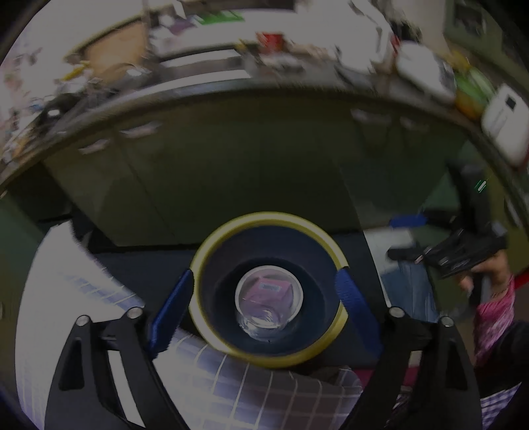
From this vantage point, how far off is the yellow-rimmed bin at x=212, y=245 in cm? The yellow-rimmed bin at x=212, y=245 has a depth from the camera of 30 centimetres.
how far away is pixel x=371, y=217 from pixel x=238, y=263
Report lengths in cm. In the real scene, pixel x=238, y=263 and pixel x=371, y=217 are separated by 82 centimetres, point to point.
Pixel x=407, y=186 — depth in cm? The depth of pixel x=407, y=186 is 73 centimetres.
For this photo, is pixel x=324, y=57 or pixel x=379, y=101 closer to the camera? Of pixel x=324, y=57 and pixel x=379, y=101, nearest the camera position is pixel x=379, y=101.
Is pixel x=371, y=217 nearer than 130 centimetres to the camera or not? Yep.
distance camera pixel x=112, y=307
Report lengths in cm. In this image, the depth of pixel x=112, y=307 is roughly 20 centimetres.
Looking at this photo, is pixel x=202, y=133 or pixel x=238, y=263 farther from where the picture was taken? From the camera's viewpoint, the farther of pixel x=202, y=133 and pixel x=238, y=263 is pixel x=202, y=133.
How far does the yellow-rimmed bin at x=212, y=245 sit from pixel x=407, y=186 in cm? distance from pixel x=407, y=186 to the yellow-rimmed bin at x=212, y=245 is roughly 86 centimetres
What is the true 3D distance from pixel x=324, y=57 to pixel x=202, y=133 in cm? Pixel x=202, y=133 lies at a distance from pixel x=324, y=57 of about 65 centimetres.
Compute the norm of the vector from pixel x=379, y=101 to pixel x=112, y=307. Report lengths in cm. Measured in 3D, the distance from pixel x=379, y=101 to pixel x=112, y=307 is 71 centimetres.
